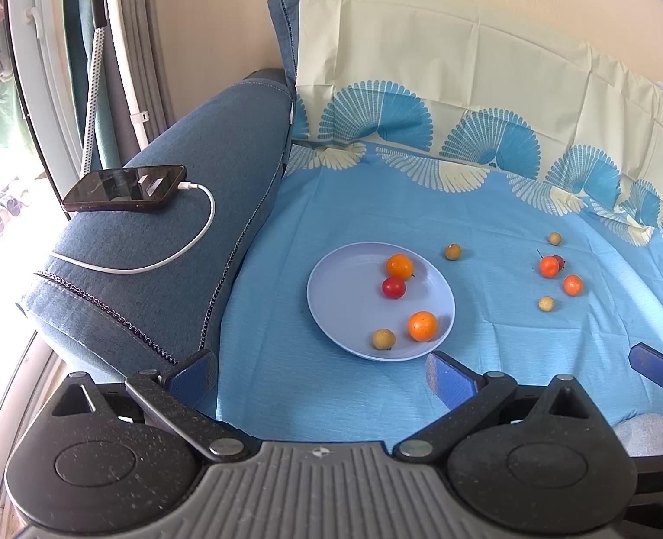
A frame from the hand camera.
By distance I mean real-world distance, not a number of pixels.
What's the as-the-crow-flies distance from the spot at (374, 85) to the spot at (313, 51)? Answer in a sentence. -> The 3D distance between the spot at (374, 85) and the spot at (313, 51) comes to 15.1 cm.
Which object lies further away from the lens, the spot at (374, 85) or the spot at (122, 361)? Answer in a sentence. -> Given the spot at (374, 85) and the spot at (122, 361), the farther one from the lens is the spot at (374, 85).
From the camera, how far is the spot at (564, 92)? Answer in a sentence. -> The range from the camera to the spot at (564, 92) is 52.6 cm.
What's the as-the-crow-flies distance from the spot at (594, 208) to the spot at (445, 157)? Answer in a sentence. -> The direct distance between the spot at (594, 208) and the spot at (445, 157) works out to 42.7 cm.
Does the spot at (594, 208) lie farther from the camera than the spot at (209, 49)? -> No
